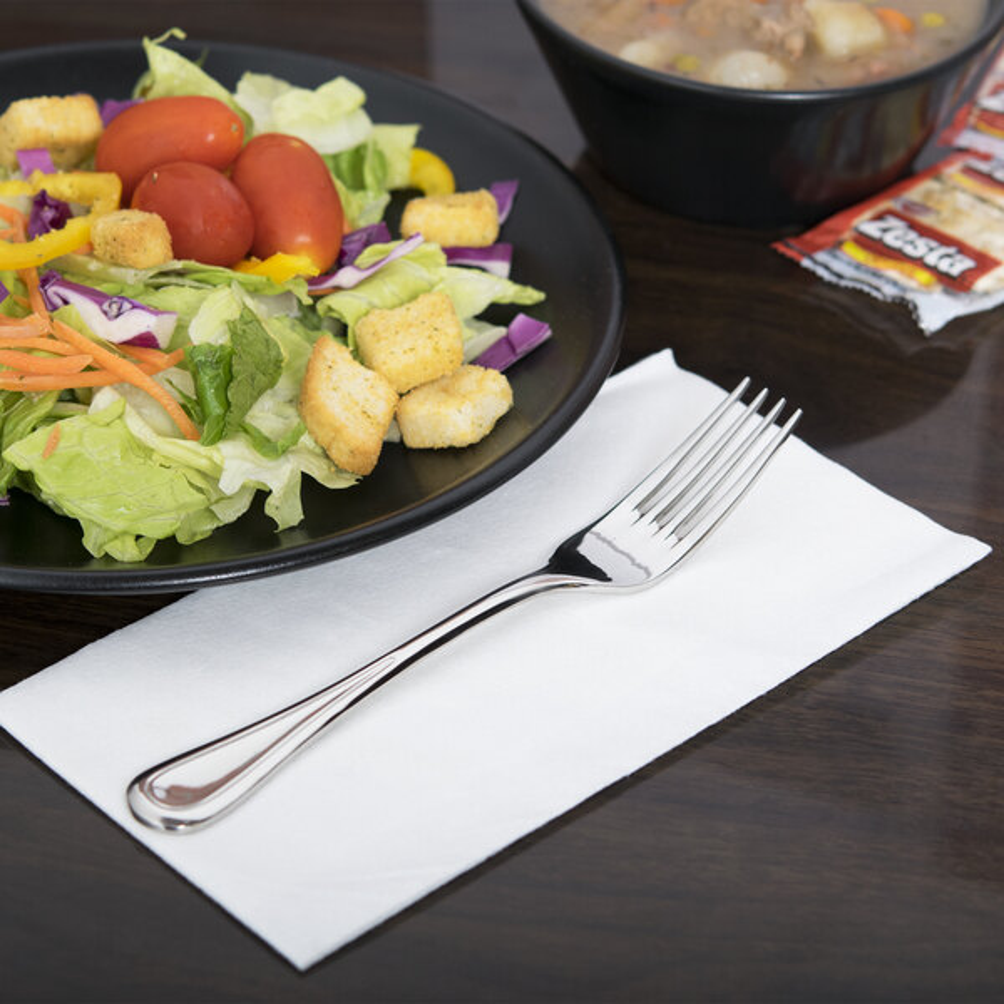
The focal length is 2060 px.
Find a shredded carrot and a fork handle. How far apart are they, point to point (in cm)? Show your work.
Shredded carrot: at (128, 375), depth: about 50.3 cm
Fork handle: at (295, 725), depth: about 44.4 cm
Offset in the image plane: about 9.2 cm
Depth offset = 50.3 - 44.4 = 5.9 cm
Distance = sqrt(offset in the image plane^2 + depth offset^2) = sqrt(9.2^2 + 5.9^2) = 10.9 cm
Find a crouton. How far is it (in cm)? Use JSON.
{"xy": [345, 407], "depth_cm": 50.0}
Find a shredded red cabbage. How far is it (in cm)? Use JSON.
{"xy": [111, 313], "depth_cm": 52.0}
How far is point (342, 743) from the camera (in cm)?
45.2
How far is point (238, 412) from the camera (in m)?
0.502
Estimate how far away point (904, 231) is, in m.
0.624
